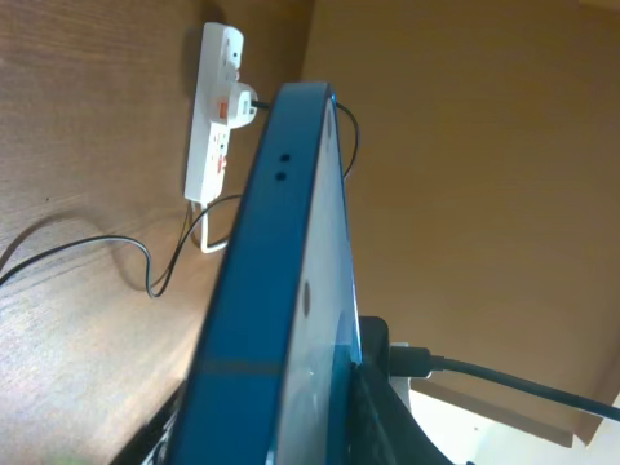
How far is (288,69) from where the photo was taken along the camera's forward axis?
2.483 ft

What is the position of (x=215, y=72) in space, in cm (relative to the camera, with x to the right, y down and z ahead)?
(-10.5, -17.8, 47.3)

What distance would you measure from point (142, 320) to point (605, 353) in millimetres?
847

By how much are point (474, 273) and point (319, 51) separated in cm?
53.6

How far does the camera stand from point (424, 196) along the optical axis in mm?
818

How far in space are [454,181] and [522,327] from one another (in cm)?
33.4

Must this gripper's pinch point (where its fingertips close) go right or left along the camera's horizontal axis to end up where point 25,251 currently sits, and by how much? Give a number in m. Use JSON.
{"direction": "left", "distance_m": 0.214}

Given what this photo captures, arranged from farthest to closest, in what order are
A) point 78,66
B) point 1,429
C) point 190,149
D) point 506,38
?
point 506,38
point 190,149
point 1,429
point 78,66

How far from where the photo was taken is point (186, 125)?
0.482 metres

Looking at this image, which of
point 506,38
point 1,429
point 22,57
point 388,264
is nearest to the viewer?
point 22,57

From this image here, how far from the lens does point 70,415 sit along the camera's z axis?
426mm

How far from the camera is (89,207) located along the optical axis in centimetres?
37.0

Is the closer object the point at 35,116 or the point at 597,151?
the point at 35,116

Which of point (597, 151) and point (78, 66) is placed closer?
point (78, 66)

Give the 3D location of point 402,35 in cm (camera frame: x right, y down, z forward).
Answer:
(16.9, -36.0, 75.6)

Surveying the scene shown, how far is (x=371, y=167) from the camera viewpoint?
2.750ft

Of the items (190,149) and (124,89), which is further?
(190,149)

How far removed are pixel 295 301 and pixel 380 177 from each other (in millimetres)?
804

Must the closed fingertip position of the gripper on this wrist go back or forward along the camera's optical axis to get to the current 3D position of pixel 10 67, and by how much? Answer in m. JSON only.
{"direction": "forward", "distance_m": 0.174}

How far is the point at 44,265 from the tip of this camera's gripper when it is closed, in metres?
0.324

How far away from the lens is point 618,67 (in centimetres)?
66.2

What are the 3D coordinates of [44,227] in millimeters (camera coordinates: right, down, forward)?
(-203, -3, 329)

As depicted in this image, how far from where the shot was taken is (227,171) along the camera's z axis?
62.7 centimetres

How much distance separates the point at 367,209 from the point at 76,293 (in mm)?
590

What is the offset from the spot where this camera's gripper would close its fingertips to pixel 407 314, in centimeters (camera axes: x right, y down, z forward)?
(20.8, 14.4, 80.4)

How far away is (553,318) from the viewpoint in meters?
0.806

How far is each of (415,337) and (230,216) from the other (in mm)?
492
